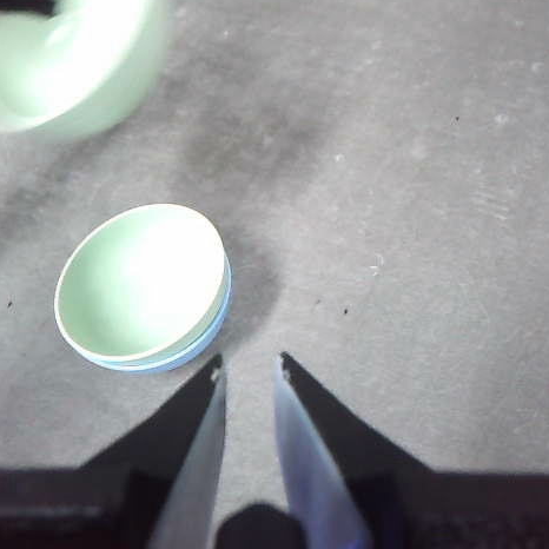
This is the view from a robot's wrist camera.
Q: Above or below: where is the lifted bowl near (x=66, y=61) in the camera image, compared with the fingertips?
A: Above.
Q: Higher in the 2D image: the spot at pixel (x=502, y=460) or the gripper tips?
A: The gripper tips.
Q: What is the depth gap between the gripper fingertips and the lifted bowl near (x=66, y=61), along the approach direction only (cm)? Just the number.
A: 33.9
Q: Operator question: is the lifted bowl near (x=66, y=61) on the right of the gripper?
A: No.
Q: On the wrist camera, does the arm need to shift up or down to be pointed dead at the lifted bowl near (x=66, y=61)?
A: up
